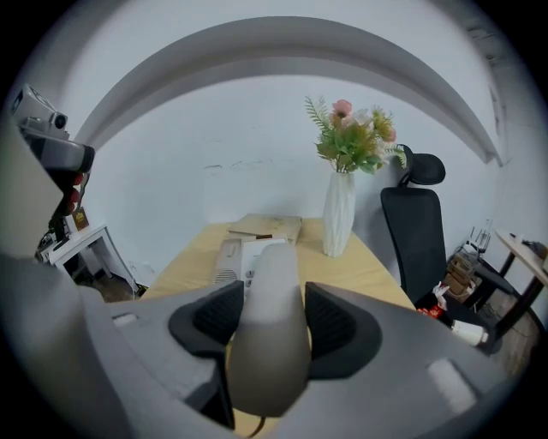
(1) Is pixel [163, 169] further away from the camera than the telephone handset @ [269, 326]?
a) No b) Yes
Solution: b)
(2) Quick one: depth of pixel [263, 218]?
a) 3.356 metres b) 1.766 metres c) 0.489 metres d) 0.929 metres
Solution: c)
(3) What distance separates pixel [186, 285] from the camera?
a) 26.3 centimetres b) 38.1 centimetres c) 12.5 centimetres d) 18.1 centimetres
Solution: a)
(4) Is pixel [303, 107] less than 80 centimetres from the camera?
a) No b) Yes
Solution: b)
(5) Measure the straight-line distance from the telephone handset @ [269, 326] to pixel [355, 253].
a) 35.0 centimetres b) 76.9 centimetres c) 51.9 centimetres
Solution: a)
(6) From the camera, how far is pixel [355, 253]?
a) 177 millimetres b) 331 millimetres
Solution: b)
